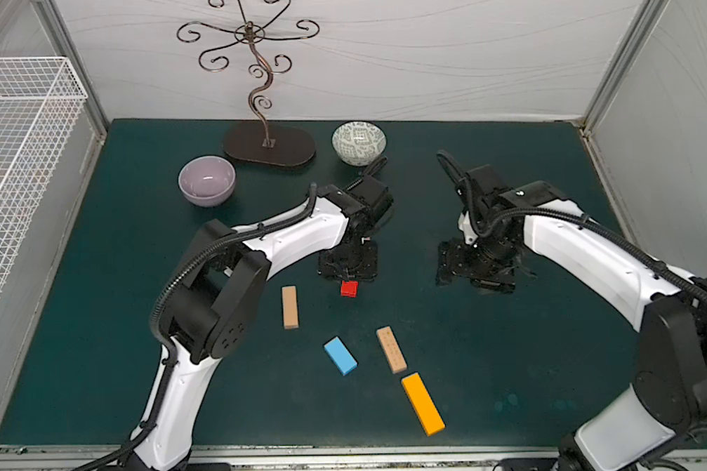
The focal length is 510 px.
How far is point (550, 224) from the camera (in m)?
0.605
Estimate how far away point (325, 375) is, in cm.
86.5
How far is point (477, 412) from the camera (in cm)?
82.8
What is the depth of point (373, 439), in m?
0.800
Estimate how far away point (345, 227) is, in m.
0.707
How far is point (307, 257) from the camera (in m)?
0.669
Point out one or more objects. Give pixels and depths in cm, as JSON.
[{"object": "right natural wood block", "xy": [397, 363], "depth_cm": 86.4}, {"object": "patterned white green bowl", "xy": [357, 143], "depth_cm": 118.9}, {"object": "brown metal jewelry stand", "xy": [288, 146], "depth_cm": 117.9}, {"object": "yellow block", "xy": [431, 422], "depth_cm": 80.8}, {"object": "purple bowl", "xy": [207, 180], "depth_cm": 109.1}, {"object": "blue block", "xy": [342, 357], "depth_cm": 87.2}]
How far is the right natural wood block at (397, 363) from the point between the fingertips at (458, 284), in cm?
16.9
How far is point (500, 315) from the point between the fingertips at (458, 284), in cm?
11.0
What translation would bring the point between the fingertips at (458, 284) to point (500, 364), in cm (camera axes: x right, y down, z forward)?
7.3, 13.8, 0.3
